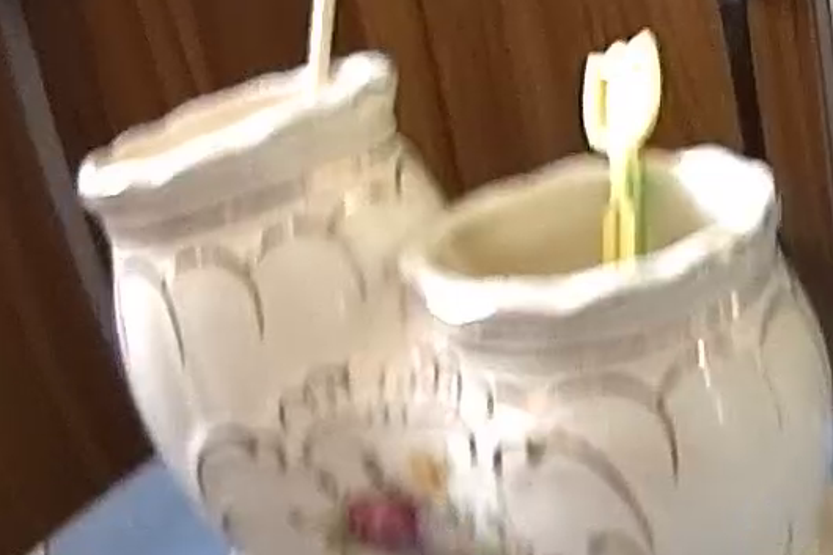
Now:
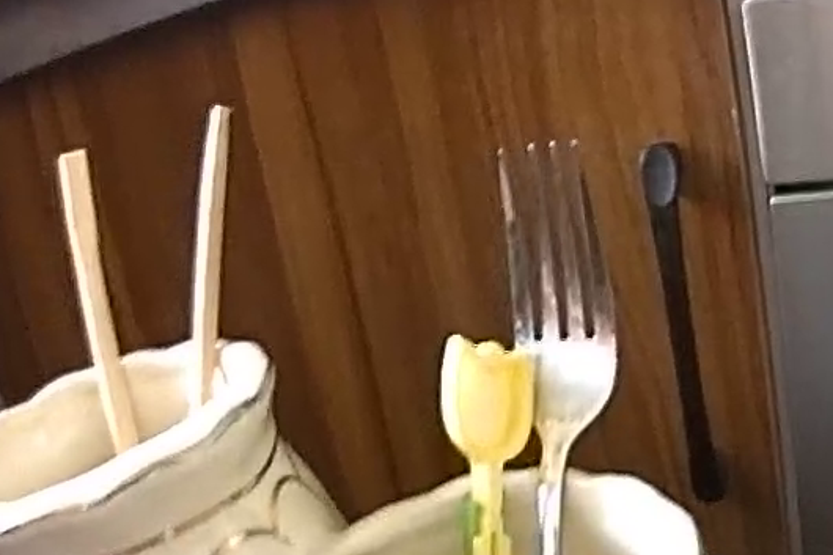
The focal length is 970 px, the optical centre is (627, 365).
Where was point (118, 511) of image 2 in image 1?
[268, 155]
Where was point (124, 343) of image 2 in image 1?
hidden
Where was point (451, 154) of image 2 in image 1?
out of view
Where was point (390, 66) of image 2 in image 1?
out of view
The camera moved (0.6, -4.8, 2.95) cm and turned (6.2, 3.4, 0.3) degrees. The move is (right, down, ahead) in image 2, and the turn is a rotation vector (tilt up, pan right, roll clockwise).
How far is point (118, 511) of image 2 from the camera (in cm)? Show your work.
In image 1: (268, 155)
Lens distortion: too large to triangulate
Estimated depth ~ 15.5 cm
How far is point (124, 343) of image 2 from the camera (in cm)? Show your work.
In image 1: hidden, so can't triangulate
Estimated depth ~ 46.7 cm
